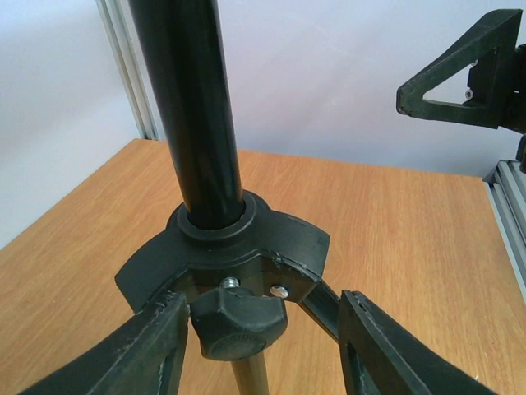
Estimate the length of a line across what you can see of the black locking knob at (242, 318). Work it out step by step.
Real size: about 2.5 cm
Endpoints: (195, 330), (285, 308)
Apparent size = sqrt((285 - 195)^2 + (330 - 308)^2) = 93 px
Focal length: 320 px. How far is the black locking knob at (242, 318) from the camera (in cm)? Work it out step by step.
Depth = focal length * real size / apparent size = 320 * 2.5 / 93 = 8.6 cm
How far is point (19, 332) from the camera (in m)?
0.38
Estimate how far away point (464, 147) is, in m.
0.58
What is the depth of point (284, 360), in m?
0.33
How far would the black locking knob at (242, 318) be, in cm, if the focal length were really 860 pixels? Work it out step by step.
Depth = focal length * real size / apparent size = 860 * 2.5 / 93 = 23.1 cm
